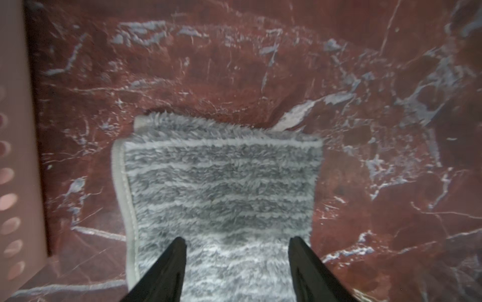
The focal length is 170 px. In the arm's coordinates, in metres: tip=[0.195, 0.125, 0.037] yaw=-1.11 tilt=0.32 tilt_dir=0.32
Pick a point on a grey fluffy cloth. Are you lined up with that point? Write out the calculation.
Grey fluffy cloth: pixel (215, 184)
Where the gripper would land: (236, 218)
Offset right in the image ≈ -0.015 m
Offset up in the image ≈ 0.024 m
Image right, in the arm's axes = (cos(yaw), sin(yaw)) = (cos(-1.11), sin(-1.11)) = (0.445, -0.896)
Image up, in the arm's axes = (-sin(yaw), cos(yaw)) = (0.896, 0.445)
Move = offset right · image right + offset up · image up = -0.015 · (0.445, -0.896) + 0.024 · (0.896, 0.445) = (0.015, 0.024) m
New position = tip + move = (0.195, 0.125) + (0.015, 0.024) = (0.210, 0.149) m
Distance to move = √(0.015² + 0.024²) = 0.028 m
Lined up (within 0.02 m)? 0.028 ≥ 0.02, so no
